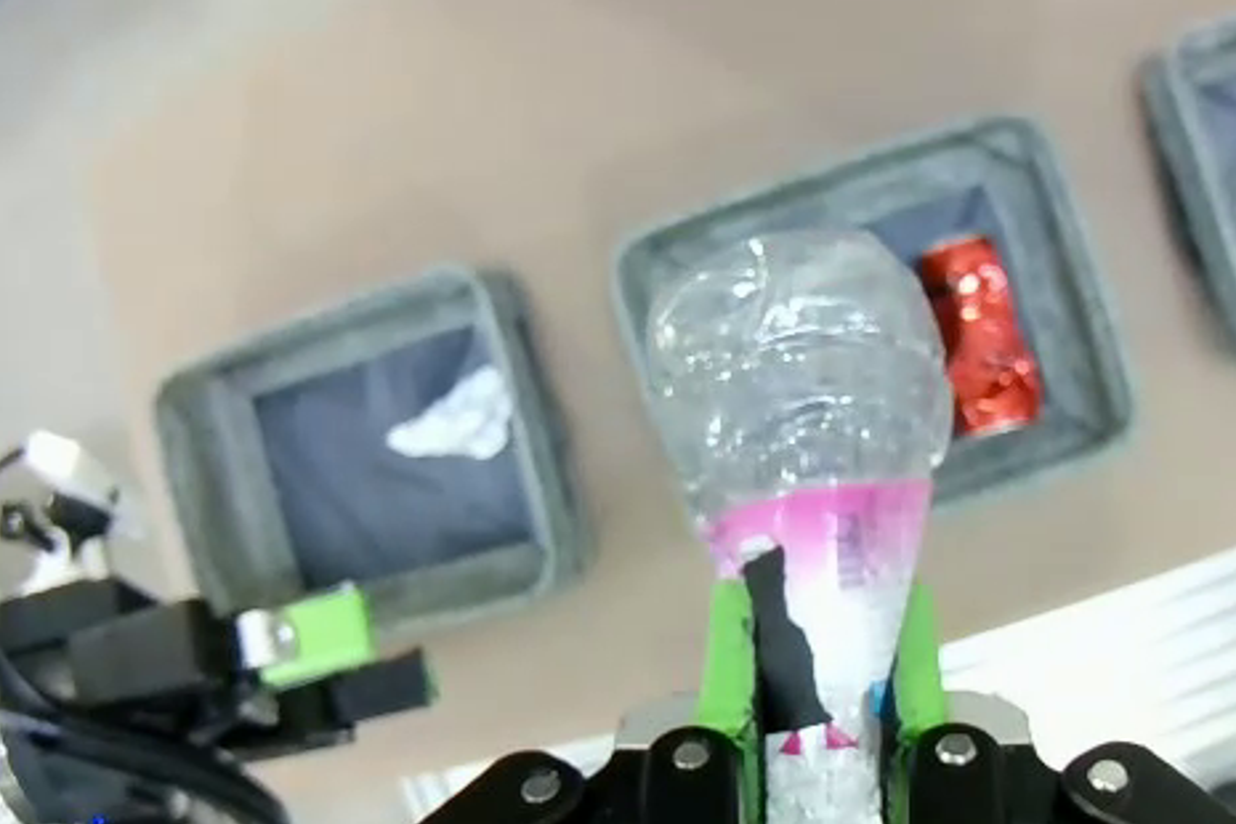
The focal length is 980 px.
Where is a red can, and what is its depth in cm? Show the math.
Pixel: (992, 360)
Opposite edges: (960, 241), (1004, 430)
Span in pixels = √((1004 − 960)² + (430 − 241)²) = 194 px
Actual span ≈ 12.1 cm
Distance from the camera = focal length × actual span ÷ span in pixels = 980 × 12.1 ÷ 194 = 61.1 cm
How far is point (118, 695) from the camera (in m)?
0.26
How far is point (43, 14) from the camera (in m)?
1.75
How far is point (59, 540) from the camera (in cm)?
35.0
